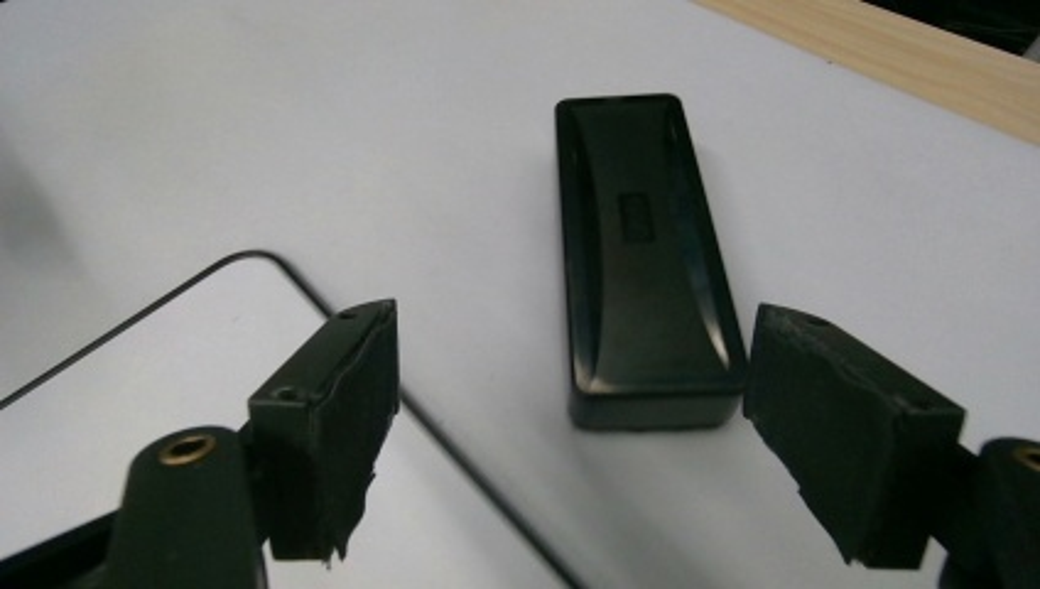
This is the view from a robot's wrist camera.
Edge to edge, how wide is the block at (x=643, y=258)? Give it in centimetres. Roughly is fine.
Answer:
5
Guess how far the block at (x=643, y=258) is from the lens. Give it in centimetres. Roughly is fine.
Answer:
16
